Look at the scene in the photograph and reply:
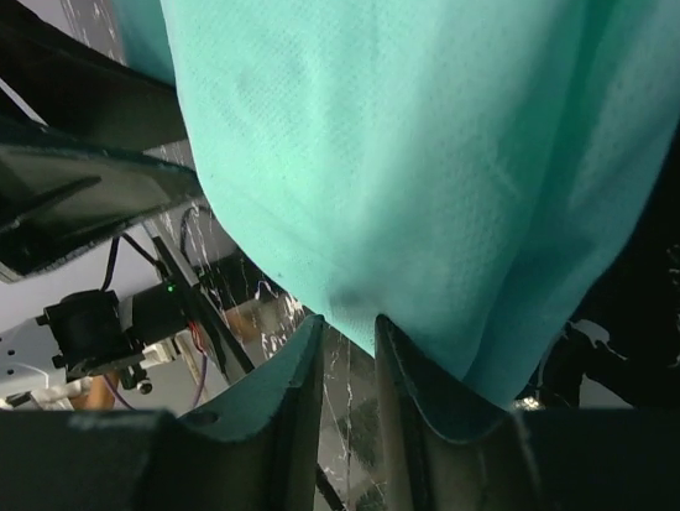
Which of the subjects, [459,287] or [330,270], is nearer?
[459,287]

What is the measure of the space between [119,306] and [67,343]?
0.07 metres

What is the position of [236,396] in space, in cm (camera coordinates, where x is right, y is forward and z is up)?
(-1.8, 8.5, -2.5)

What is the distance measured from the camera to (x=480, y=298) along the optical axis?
0.10 meters

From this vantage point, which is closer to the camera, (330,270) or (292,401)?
(292,401)

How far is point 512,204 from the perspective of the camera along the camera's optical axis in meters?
0.08

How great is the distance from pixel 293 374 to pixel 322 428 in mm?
209

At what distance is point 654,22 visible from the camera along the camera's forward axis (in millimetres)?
55

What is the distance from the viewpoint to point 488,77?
0.234 feet

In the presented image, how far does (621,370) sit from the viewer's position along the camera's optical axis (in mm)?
86

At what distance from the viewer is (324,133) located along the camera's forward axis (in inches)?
4.17

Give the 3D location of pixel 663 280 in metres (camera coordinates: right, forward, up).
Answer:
(0.050, 0.073, -0.004)

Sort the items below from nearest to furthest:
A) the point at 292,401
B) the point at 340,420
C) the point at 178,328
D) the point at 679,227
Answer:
the point at 679,227
the point at 292,401
the point at 340,420
the point at 178,328

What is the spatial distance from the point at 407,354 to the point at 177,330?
50.0cm

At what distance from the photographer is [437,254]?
100 mm

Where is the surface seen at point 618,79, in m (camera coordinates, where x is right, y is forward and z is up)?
(0.036, 0.061, 0.023)

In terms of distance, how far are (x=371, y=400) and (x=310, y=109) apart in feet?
0.44

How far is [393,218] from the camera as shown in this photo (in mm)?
104

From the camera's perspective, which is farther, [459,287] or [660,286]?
[459,287]

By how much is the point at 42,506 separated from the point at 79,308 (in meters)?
0.54

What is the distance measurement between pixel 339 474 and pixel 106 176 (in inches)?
8.75

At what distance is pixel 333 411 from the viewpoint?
0.26 m

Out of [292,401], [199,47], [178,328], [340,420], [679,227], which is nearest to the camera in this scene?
[679,227]
